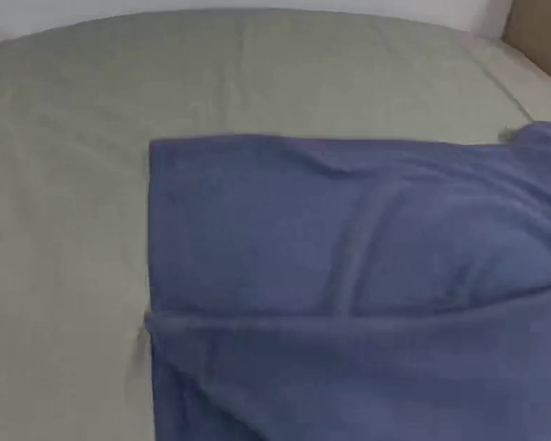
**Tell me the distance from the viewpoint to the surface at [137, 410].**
213 millimetres

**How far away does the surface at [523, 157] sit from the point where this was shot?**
471 millimetres

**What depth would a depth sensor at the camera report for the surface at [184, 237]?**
317 millimetres

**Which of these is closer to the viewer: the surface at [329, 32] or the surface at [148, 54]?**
the surface at [148, 54]

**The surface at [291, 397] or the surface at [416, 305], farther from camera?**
the surface at [416, 305]

